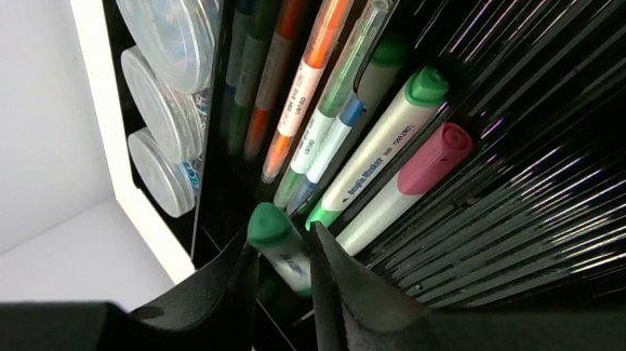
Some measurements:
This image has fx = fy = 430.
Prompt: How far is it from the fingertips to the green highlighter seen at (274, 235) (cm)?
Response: 2.4 centimeters

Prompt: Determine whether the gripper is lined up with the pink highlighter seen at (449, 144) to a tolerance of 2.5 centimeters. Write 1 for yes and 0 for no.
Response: 0

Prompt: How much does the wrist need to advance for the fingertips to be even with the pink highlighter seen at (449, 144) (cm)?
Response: 0.8 centimeters

